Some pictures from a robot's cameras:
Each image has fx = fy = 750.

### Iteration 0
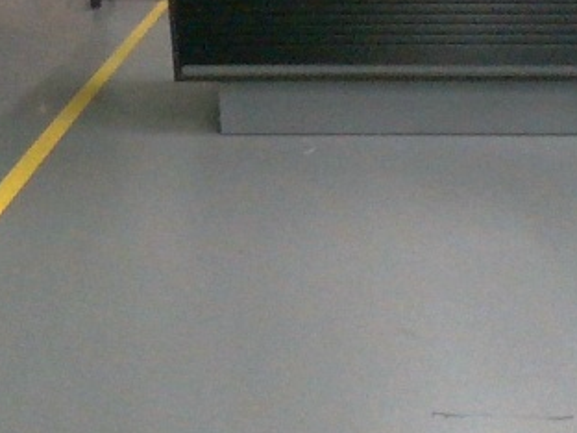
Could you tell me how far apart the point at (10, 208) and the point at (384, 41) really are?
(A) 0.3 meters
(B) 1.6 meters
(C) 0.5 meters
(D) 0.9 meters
D
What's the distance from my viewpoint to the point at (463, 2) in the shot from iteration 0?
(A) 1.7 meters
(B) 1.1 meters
A
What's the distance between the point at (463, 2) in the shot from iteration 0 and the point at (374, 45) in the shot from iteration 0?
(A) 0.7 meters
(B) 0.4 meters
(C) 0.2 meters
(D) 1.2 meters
C

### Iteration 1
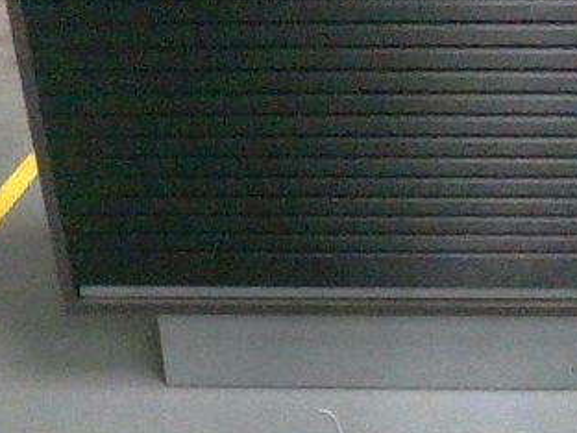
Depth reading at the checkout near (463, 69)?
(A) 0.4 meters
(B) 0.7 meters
B
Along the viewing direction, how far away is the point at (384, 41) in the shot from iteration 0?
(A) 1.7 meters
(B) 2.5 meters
A
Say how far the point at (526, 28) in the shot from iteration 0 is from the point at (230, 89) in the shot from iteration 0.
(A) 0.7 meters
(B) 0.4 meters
A
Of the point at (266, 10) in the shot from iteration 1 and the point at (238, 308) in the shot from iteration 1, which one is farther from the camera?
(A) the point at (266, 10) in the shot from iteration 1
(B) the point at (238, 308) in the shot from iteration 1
B
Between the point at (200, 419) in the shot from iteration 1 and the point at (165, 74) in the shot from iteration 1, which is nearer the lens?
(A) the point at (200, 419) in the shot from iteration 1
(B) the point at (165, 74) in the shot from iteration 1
B
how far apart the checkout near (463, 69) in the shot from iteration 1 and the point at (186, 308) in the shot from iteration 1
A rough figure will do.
0.4 meters
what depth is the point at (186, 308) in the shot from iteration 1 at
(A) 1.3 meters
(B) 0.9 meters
B
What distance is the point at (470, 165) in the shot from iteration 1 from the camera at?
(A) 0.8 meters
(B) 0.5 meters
A
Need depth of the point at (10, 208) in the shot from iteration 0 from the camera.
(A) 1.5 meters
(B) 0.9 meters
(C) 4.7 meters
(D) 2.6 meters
A
